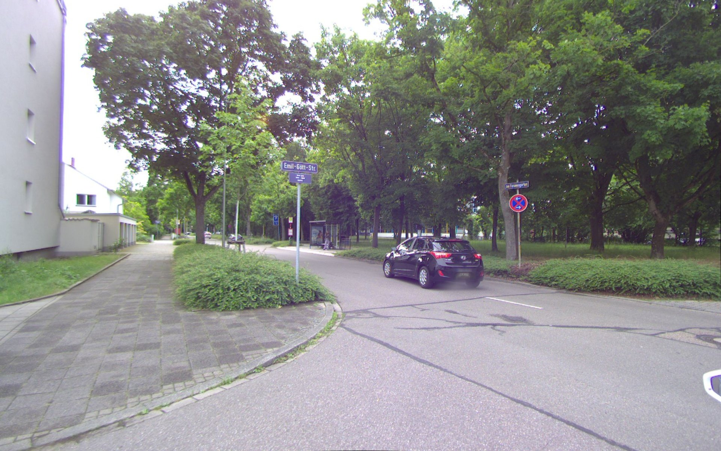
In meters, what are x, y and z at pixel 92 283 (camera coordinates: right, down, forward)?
(-6.82, 1.35, 9.30)

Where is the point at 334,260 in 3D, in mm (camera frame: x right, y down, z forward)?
(-1487, 1625, 19406)

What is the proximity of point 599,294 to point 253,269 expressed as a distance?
894 cm

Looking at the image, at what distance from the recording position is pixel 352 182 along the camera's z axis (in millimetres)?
23470

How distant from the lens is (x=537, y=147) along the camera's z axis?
17519 millimetres

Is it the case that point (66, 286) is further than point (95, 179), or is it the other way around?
point (95, 179)

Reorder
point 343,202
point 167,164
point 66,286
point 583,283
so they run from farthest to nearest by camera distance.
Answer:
1. point 343,202
2. point 167,164
3. point 583,283
4. point 66,286

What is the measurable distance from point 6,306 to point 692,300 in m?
14.5

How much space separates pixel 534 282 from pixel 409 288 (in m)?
4.73

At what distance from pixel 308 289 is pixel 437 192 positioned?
1819 centimetres

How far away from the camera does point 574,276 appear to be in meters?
10.9

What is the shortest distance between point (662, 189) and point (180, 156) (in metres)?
24.4

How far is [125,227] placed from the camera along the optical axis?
32730 millimetres

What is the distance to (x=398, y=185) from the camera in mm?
22325

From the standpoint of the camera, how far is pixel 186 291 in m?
7.30

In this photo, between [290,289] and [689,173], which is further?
[689,173]

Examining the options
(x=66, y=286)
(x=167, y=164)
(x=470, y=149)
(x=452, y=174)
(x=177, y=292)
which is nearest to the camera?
(x=177, y=292)

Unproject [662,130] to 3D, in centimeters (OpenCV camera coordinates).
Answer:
(957, -298, 1181)

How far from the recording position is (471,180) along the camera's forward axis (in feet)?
74.3

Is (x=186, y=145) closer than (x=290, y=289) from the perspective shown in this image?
No

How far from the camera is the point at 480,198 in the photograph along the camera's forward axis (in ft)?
73.6

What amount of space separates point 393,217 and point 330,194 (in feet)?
27.7

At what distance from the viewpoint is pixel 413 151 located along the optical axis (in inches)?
841
